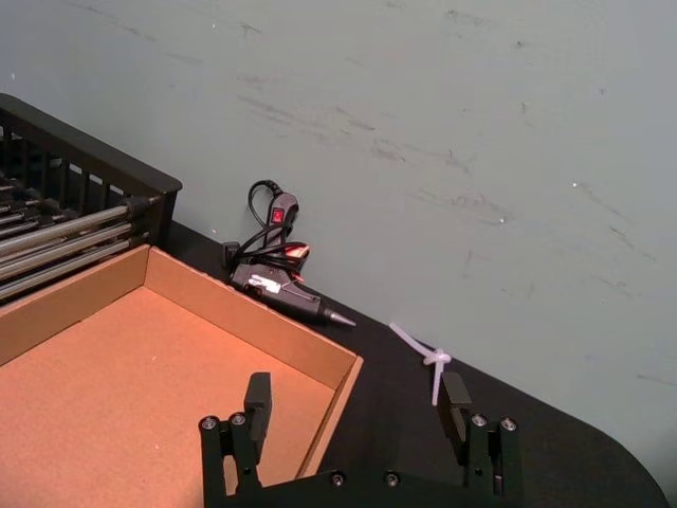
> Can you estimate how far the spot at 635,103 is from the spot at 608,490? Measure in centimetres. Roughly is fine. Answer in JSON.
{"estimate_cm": 31}
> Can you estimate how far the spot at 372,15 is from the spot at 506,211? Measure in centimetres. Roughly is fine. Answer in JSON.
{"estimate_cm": 20}
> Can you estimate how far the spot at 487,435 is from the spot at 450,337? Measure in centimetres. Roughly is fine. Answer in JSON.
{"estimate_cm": 28}
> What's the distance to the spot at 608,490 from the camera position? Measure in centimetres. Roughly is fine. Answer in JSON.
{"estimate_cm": 34}
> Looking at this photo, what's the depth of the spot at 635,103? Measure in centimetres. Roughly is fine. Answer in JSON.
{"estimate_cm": 30}
